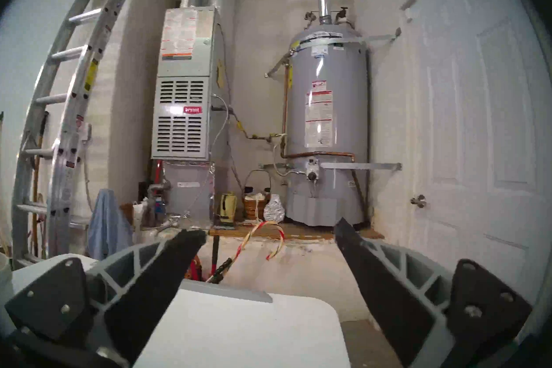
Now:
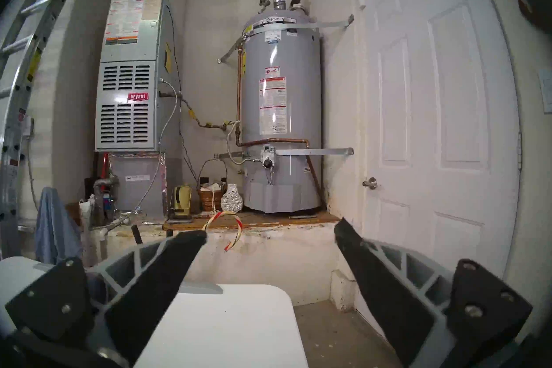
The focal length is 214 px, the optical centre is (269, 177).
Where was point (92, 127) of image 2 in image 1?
[149, 136]
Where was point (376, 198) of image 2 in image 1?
[424, 217]
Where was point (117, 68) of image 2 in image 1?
[173, 83]
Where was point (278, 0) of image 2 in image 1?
[323, 14]
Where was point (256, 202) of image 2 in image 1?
[298, 214]
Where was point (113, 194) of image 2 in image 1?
[165, 198]
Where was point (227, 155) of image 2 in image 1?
[272, 166]
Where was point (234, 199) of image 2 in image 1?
[276, 209]
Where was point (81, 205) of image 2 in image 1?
[134, 206]
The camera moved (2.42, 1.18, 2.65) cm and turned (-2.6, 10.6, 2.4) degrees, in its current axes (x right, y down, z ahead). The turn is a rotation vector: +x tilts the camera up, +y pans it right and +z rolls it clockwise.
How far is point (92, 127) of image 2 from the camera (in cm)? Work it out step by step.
Same point in image 1: (149, 136)
Lens distortion: too large to triangulate
Estimated depth ≈ 144.9 cm
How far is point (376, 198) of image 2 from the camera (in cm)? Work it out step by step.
Same point in image 1: (424, 217)
Lens distortion: too large to triangulate
Estimated depth ≈ 115.0 cm
